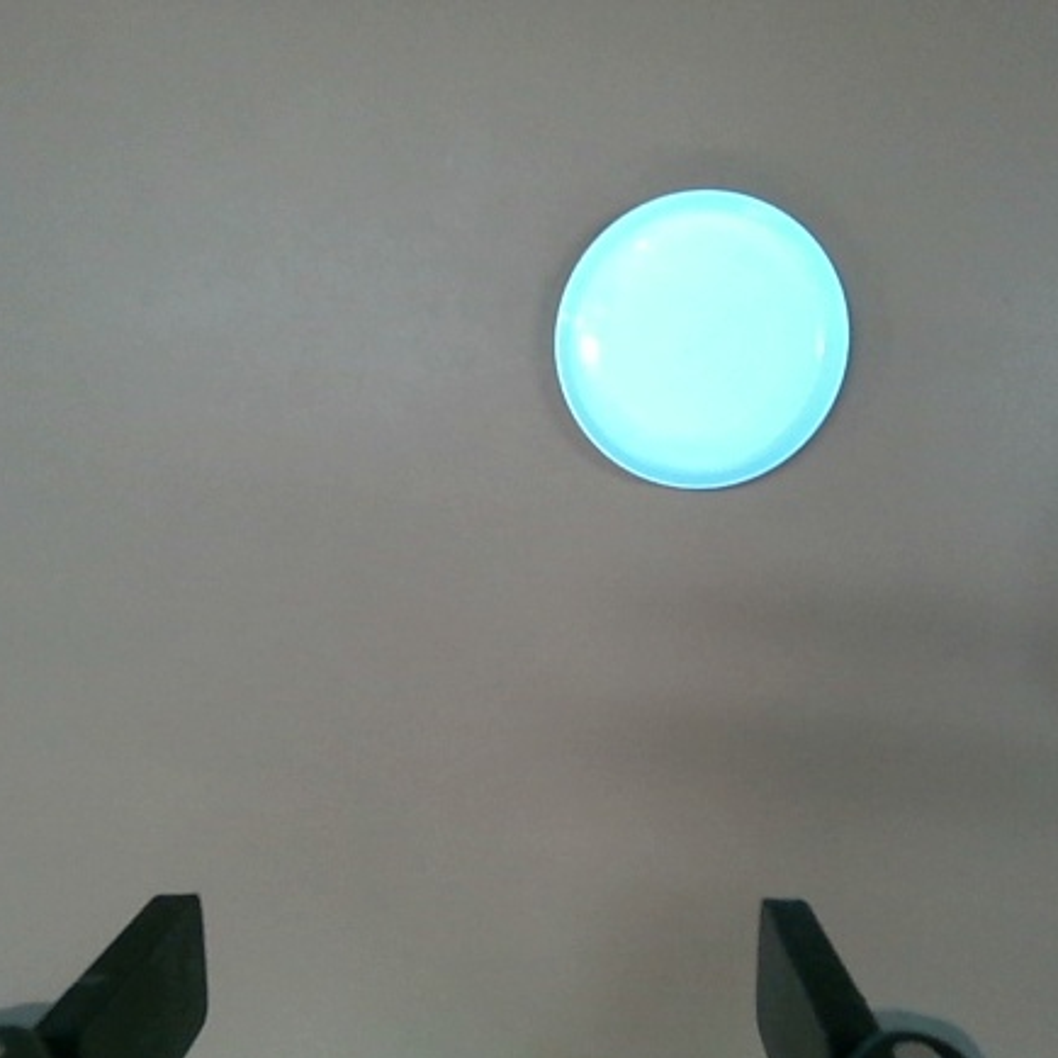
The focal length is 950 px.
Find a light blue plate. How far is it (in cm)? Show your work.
Position in the image: (704, 327)
Endpoints: (701, 190), (701, 487)
Apparent span = 487 - 190 = 297 px
Actual span ≈ 18.7 cm
Depth = focal length × actual span / apparent span = 950 × 18.7 / 297 = 59.8 cm
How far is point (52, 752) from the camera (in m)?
0.705
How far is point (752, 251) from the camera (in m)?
0.598
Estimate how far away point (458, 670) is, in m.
0.669
